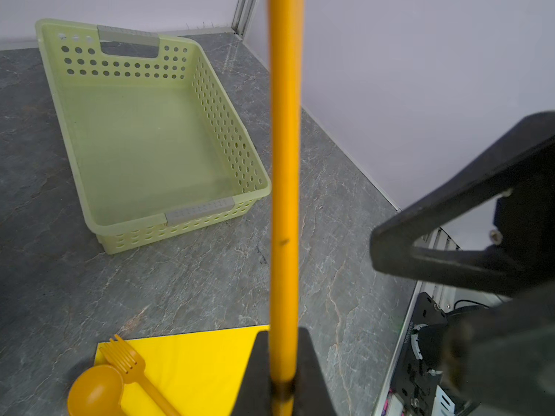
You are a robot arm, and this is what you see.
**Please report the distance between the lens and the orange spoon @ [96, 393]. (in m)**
0.225 m or so.

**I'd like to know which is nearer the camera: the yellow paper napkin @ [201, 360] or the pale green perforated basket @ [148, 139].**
Pretty sure it's the yellow paper napkin.

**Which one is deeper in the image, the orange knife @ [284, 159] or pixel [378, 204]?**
Pixel [378, 204], by depth.

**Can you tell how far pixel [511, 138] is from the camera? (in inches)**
Depth: 3.4 in.

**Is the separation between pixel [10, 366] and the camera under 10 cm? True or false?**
False.

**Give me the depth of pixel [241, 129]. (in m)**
It's about 0.369 m away.

